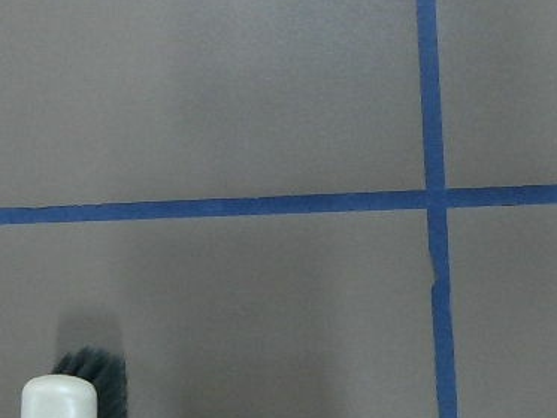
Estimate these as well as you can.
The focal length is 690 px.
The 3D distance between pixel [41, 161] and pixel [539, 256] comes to 279 mm.
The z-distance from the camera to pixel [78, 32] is 397 mm.
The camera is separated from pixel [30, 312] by 395 mm.
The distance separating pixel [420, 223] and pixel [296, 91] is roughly 97 mm.
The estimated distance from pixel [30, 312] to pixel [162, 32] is 180 mm.
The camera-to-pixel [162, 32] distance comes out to 391 mm.
